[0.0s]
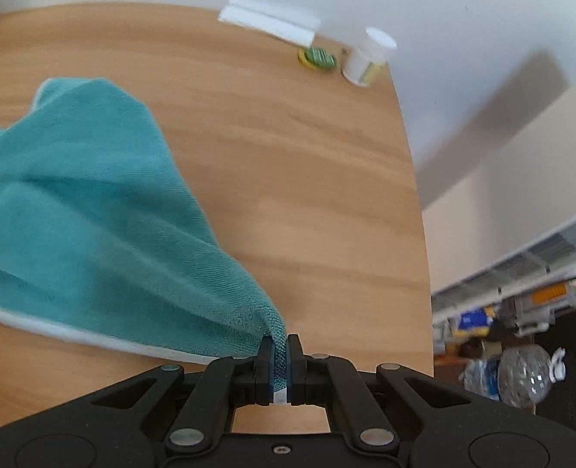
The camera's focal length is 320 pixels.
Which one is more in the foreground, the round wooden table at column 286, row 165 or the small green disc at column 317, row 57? The round wooden table.
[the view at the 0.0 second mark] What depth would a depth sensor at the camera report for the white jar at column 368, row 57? Around 305 mm.
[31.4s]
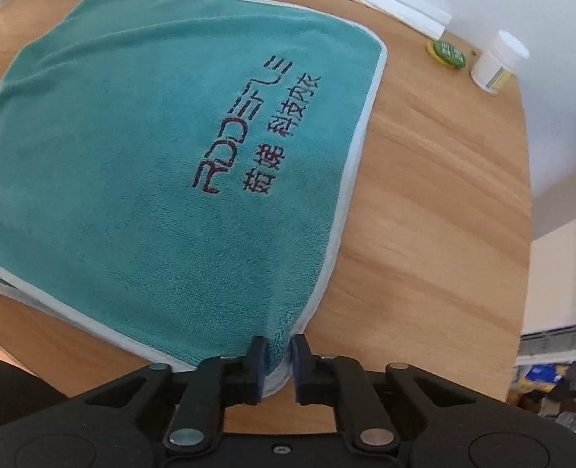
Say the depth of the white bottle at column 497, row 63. Around 227 mm.
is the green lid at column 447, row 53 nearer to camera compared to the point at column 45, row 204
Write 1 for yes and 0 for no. 0
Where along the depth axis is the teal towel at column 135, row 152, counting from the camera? Around 186 mm.
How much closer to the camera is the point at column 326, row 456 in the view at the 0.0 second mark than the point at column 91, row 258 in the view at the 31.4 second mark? 108 mm.
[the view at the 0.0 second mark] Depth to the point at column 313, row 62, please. Around 327 mm.
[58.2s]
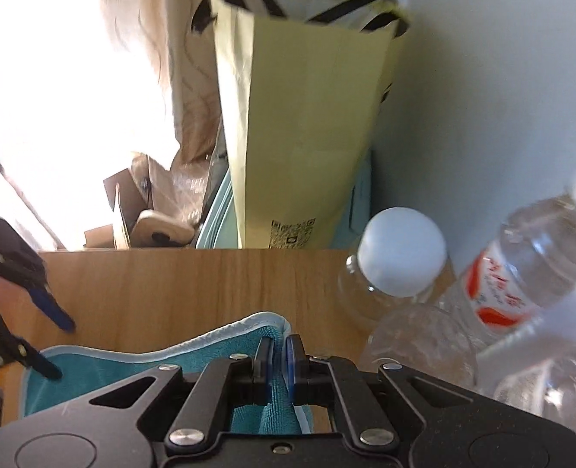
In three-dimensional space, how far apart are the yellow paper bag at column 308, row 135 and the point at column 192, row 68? Around 480 mm.
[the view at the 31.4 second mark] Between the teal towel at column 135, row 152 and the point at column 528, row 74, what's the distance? Around 441 mm.
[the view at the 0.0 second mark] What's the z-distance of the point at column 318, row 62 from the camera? Around 327 mm.
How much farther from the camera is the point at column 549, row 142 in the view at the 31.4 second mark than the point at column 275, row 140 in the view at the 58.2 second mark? 83 mm.
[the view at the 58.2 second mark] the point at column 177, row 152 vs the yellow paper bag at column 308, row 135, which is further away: The point at column 177, row 152.
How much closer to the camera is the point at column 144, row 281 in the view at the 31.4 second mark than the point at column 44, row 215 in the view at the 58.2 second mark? 636 mm.
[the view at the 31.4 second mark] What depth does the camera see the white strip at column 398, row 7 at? Around 290 mm.
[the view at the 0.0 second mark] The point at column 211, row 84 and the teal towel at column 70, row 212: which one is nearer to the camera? The teal towel at column 70, row 212.
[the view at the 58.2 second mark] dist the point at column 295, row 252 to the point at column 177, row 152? Around 566 mm.
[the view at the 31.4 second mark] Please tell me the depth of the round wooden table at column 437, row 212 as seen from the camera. Around 208 mm.
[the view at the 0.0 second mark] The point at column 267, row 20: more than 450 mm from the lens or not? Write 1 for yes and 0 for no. 0
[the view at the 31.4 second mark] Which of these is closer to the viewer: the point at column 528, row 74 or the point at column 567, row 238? The point at column 528, row 74.
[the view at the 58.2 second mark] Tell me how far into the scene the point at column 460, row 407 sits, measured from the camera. Around 58 mm.
